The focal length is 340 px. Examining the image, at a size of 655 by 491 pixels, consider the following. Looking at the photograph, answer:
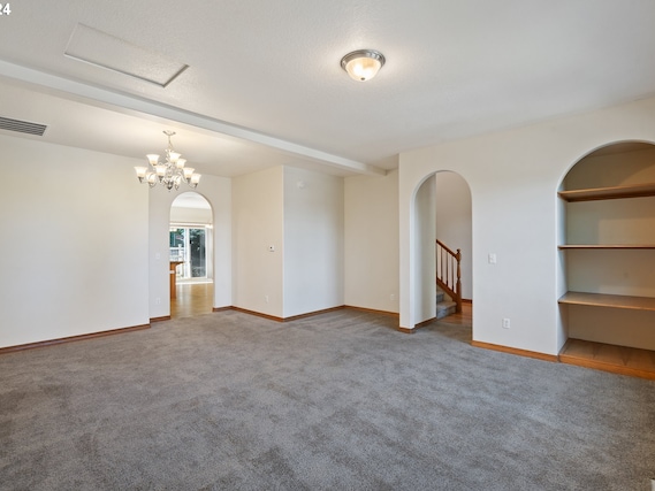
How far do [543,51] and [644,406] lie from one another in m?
2.95

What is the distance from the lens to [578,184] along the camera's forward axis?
451 cm

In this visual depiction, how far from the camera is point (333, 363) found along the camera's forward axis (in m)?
3.80

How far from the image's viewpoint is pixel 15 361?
3942mm

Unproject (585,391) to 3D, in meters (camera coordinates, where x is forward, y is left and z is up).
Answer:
(3.05, -2.34, -1.33)

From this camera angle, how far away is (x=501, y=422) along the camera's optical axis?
254 cm

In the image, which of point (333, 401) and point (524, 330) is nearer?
point (333, 401)

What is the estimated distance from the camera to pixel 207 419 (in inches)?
103

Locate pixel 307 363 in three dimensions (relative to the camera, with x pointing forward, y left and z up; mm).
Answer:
(3810, 224, -1345)

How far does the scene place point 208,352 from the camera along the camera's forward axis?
13.9ft

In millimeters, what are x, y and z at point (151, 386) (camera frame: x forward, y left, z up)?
(3228, 1696, -1362)

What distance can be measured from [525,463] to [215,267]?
19.4 ft

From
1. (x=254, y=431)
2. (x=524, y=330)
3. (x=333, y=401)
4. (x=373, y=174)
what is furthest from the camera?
(x=373, y=174)

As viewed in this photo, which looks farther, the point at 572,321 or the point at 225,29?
the point at 572,321

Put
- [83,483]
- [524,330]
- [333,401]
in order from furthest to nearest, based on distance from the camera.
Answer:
[524,330] → [333,401] → [83,483]

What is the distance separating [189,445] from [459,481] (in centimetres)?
173

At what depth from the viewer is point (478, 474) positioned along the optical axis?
77.7 inches

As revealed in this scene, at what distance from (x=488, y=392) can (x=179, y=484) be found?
2572 mm

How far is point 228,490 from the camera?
1857mm

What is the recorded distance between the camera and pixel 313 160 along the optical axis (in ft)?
16.9

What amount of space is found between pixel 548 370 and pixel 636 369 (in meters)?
0.79

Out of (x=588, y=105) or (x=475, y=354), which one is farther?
(x=475, y=354)

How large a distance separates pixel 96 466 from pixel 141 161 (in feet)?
15.1
